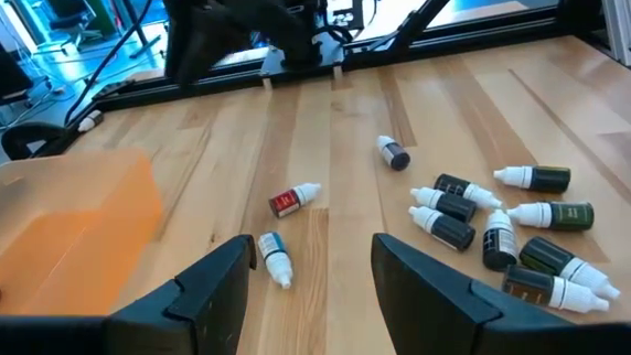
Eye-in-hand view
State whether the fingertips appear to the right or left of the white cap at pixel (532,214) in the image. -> left
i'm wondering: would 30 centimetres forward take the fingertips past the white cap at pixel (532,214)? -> yes
